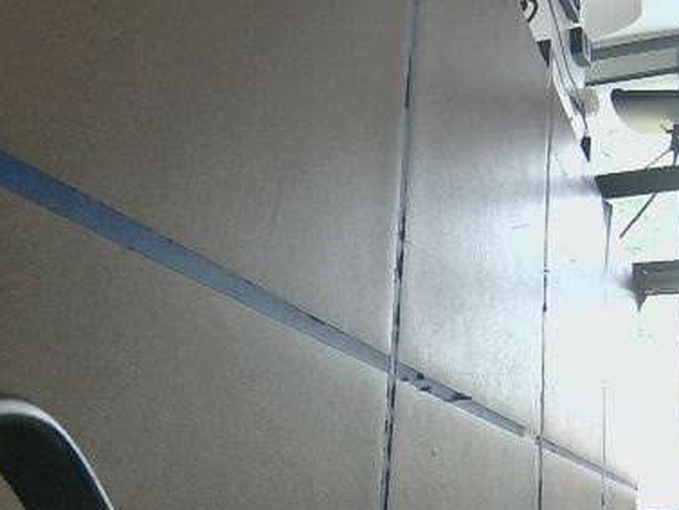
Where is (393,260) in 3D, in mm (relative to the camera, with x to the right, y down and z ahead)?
(31, 3, 487)

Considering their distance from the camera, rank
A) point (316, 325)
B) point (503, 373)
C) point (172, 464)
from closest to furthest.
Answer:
point (172, 464), point (316, 325), point (503, 373)

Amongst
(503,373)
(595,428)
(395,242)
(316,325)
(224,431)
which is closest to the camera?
(224,431)

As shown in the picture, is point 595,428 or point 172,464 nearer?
point 172,464

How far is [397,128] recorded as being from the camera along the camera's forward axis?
504 millimetres

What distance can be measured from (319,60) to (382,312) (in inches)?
5.56

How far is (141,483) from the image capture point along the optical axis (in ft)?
0.90

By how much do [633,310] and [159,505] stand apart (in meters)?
1.29

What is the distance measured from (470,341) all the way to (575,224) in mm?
444

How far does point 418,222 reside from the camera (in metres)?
0.53

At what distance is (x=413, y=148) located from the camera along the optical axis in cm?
52.7

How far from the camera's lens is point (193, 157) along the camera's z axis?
1.033ft

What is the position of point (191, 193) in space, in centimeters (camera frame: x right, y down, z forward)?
(-5.5, -2.3, 31.3)

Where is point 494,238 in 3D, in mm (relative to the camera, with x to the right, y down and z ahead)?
(125, -13, 682)

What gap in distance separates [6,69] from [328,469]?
240 millimetres

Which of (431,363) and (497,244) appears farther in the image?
(497,244)

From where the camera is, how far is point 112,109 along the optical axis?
0.907 ft

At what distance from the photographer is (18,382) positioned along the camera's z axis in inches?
9.12

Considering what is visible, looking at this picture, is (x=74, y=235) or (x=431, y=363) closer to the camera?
(x=74, y=235)

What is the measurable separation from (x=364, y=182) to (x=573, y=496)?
2.025 feet

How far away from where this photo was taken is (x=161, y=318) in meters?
0.29

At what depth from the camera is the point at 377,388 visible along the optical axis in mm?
455

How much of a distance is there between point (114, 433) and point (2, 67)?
115 mm
